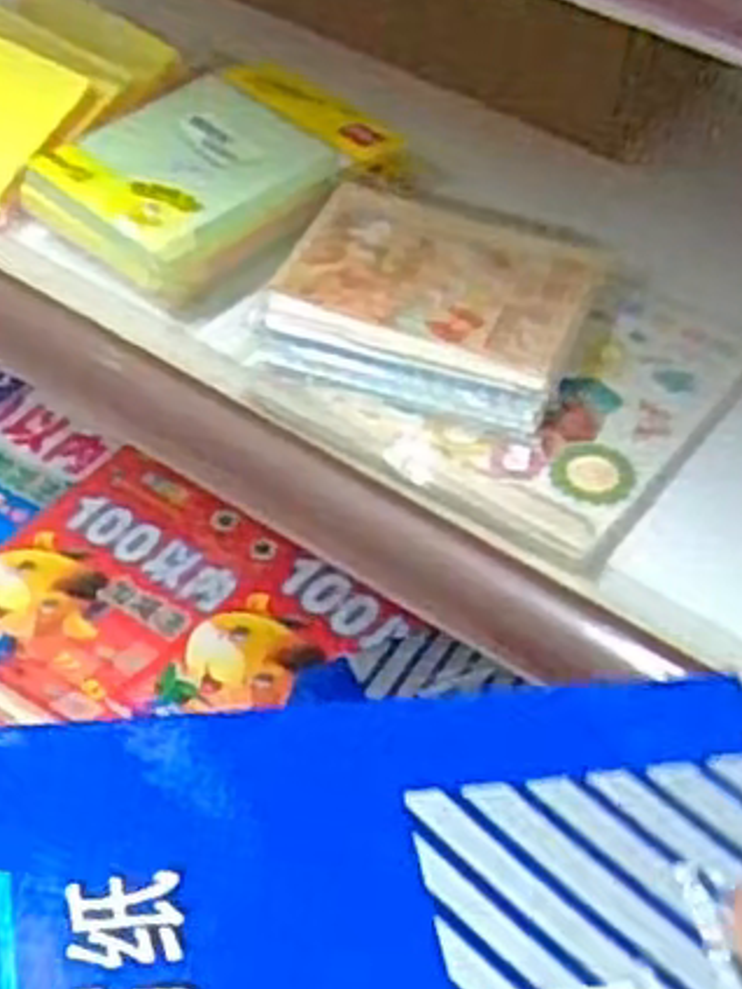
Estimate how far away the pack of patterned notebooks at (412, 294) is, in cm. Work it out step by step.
Opposite edges: (281, 264), (576, 350)
Physical size ~ 12.0 cm
Size in pixels = sqrt((576 - 281)**2 + (350 - 264)**2) = 307 px
Focal length ~ 1470 px
Distance from the camera = focal length * physical size / size in pixels = 1470 * 12.0 / 307 = 57.5 cm
